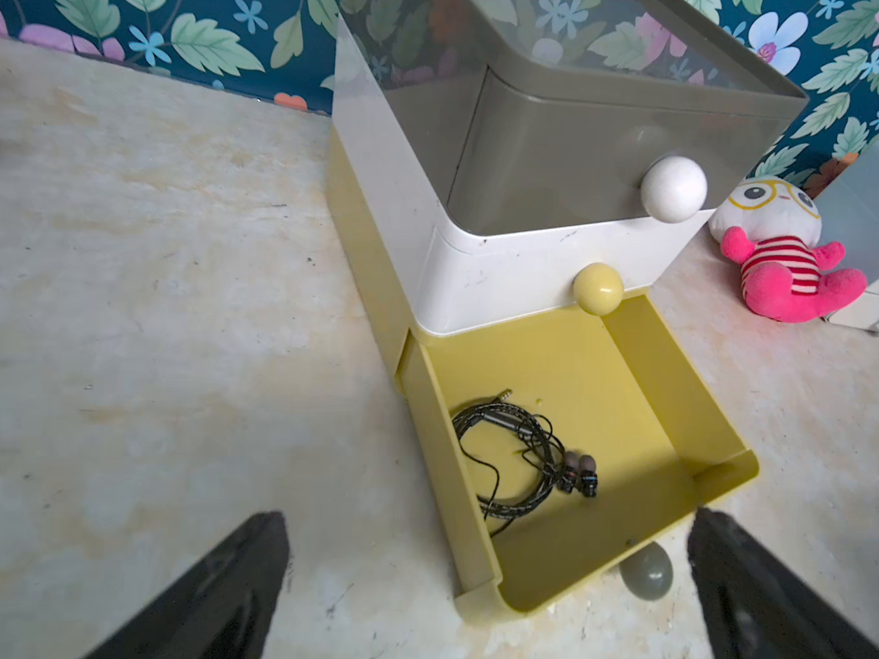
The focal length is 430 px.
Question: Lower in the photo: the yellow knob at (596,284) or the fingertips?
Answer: the fingertips

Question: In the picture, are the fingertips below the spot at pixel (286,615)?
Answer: no

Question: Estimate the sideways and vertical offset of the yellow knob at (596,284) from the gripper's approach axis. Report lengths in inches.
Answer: 2.2 inches right and 0.8 inches down

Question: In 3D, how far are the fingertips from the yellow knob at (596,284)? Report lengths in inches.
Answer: 6.6 inches

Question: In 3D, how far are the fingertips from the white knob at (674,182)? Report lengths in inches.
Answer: 6.1 inches

